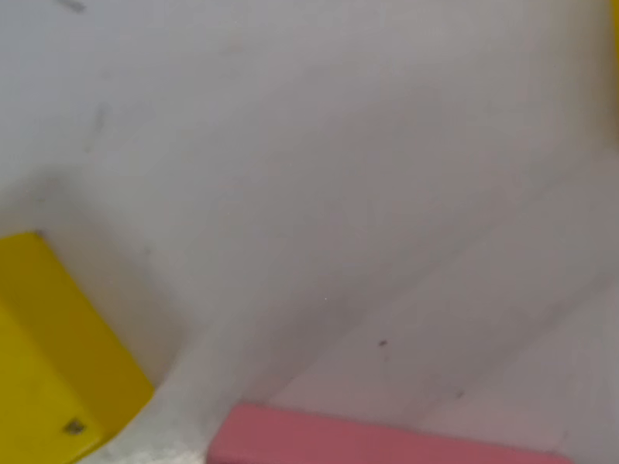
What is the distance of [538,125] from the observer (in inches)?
3.05

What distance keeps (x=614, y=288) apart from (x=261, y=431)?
0.06 m

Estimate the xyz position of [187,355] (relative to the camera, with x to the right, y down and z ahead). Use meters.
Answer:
(-0.019, 0.020, 0.091)

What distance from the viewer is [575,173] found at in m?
0.08

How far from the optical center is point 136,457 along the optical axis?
0.10 m

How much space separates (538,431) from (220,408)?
0.184ft

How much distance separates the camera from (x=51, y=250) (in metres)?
0.09

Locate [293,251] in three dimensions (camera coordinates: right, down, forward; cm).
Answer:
(-0.2, 0.3, 8.6)

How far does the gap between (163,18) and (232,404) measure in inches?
2.21

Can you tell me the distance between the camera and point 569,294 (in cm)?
8.0

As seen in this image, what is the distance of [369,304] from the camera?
86mm

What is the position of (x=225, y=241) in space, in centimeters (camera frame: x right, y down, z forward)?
(-1.2, 0.2, 8.8)

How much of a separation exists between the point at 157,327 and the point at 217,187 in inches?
0.94

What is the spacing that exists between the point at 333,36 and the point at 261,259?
3.3 centimetres

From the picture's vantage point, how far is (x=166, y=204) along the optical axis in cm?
8.8

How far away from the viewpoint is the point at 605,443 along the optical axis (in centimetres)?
8.3

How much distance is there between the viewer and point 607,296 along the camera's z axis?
79mm

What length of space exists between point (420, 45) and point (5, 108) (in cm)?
6.1
